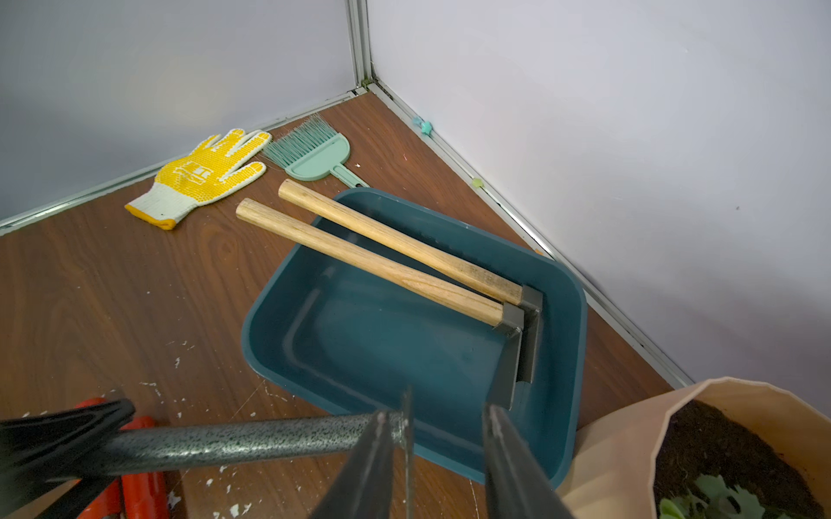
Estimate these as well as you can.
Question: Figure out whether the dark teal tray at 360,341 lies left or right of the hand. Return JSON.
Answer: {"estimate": "left"}

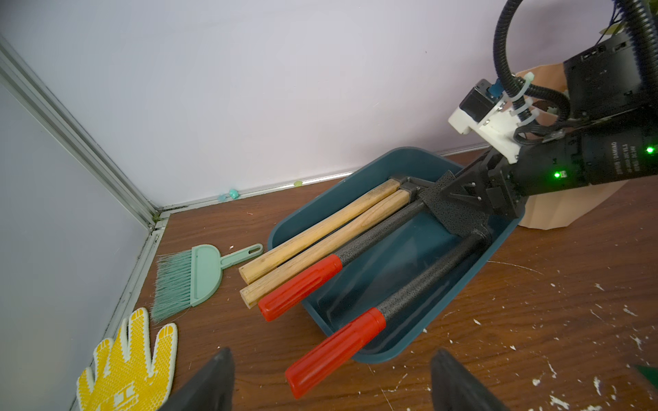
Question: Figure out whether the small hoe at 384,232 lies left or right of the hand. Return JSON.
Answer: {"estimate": "right"}

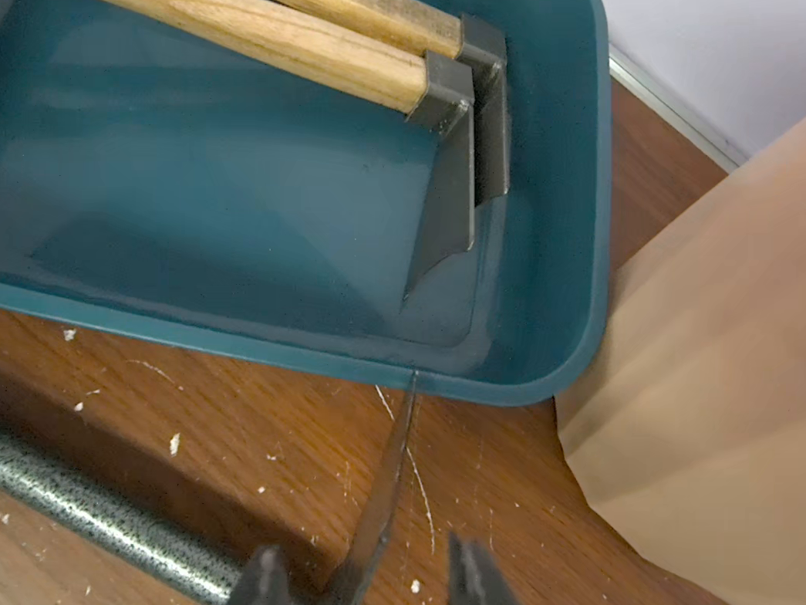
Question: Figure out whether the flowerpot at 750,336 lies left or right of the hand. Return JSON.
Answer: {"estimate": "right"}

